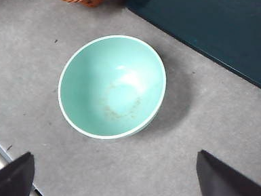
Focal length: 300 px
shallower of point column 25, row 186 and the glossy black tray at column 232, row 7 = point column 25, row 186
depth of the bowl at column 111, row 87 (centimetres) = 38
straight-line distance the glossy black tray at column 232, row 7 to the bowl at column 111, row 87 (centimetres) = 18
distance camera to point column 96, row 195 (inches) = 14
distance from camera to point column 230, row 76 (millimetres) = 358
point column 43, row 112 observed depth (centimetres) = 39
